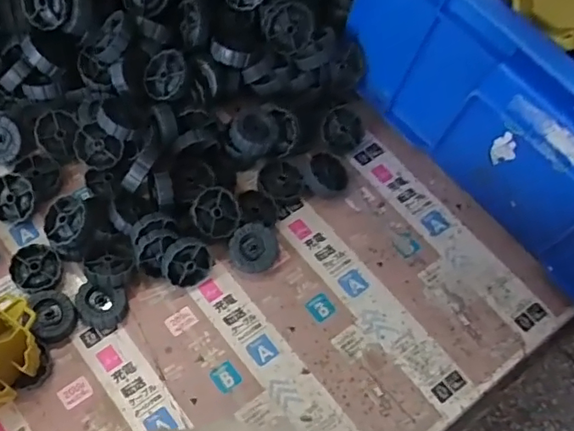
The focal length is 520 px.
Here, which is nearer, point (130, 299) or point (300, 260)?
point (130, 299)

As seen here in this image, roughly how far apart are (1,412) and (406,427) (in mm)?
294

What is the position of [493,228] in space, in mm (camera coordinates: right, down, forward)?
(167, 17, 483)

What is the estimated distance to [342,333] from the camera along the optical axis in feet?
1.357

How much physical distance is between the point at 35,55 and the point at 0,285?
185 millimetres

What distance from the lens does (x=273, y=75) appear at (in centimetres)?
48.7

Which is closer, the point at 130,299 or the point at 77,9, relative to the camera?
the point at 130,299

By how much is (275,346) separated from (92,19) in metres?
0.302

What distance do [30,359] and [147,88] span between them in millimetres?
247

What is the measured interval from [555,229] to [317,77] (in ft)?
0.737

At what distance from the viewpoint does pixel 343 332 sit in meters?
0.415

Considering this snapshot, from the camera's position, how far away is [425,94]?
0.475m

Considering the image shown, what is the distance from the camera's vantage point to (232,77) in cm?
47.1

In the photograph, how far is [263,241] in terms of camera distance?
421 mm

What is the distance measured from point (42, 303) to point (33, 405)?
0.076 meters

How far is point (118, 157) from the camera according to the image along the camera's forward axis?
0.425 m

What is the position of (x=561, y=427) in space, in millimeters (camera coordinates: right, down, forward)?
(529, 425, 1085)

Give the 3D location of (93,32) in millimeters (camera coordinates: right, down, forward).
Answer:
(-163, -148, 444)

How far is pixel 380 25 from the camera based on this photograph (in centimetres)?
47.3

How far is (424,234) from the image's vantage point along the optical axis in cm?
47.2
